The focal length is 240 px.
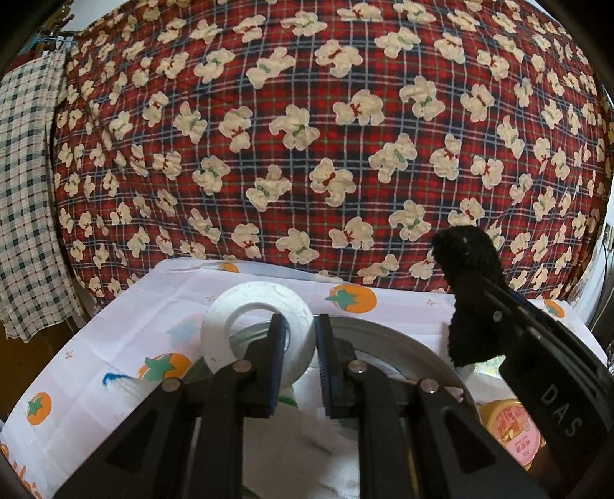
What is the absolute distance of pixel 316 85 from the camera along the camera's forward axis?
276 mm

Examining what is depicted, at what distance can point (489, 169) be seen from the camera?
0.283 metres

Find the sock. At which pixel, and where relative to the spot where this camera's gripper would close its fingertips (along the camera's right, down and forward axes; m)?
(469, 255), offset (0.092, -0.039, -0.027)

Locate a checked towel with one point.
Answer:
(26,191)

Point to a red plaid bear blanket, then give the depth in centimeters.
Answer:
(307, 134), 31.5 centimeters

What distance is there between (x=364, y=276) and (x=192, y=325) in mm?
318

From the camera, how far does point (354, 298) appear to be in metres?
0.414

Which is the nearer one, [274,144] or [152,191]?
[274,144]

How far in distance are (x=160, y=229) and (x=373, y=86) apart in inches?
20.84

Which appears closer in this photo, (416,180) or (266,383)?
(266,383)

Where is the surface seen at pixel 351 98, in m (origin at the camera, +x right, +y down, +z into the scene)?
(0.076, -0.244, 0.280)

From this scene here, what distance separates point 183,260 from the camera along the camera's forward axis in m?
0.498

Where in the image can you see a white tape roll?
(255, 319)

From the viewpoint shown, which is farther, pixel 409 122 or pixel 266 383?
pixel 409 122

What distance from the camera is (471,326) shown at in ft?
0.317

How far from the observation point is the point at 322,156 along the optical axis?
0.332m

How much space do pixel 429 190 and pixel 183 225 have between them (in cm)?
48.0

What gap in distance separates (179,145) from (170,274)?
26.6 cm

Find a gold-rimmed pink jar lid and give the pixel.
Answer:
[511,426]

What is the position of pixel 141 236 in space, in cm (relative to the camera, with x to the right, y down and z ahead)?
(-41.2, -6.9, 50.8)

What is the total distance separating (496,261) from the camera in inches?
4.04

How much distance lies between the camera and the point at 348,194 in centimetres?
35.4

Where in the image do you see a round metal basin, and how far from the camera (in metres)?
(406,345), 0.228 metres
